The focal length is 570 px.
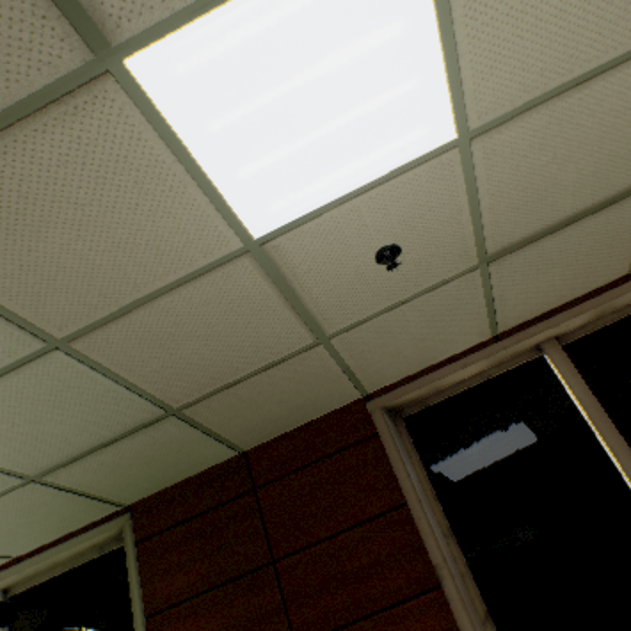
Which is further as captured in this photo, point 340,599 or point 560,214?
point 340,599

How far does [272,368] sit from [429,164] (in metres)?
1.56

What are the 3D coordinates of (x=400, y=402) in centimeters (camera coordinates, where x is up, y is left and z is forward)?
(-61, -61, 411)

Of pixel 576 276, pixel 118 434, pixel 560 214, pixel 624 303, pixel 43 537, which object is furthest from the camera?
pixel 43 537

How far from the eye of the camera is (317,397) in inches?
153

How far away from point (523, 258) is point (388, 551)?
6.52 ft

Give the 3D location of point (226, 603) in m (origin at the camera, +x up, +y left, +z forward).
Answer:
(-1.89, 0.59, 3.82)

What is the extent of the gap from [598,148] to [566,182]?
0.21m

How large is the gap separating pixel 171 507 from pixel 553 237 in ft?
10.6

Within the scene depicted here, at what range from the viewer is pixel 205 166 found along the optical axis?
2.05m

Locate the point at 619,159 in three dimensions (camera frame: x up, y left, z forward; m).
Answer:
(0.78, -1.51, 2.81)

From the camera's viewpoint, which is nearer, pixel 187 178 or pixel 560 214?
pixel 187 178

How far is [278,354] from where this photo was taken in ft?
10.7

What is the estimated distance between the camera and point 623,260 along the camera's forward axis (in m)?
3.70

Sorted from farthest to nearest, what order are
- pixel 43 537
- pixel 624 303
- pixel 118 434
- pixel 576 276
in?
1. pixel 43 537
2. pixel 624 303
3. pixel 576 276
4. pixel 118 434

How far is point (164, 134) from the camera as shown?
1.90 metres

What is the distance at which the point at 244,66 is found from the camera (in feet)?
5.84

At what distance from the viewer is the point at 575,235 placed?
128 inches

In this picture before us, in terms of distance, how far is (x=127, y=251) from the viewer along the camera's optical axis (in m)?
2.26

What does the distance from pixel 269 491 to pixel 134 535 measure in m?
1.09

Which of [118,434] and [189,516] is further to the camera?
[189,516]

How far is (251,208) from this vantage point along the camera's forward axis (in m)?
2.29

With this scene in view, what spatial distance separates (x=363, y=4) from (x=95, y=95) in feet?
2.87
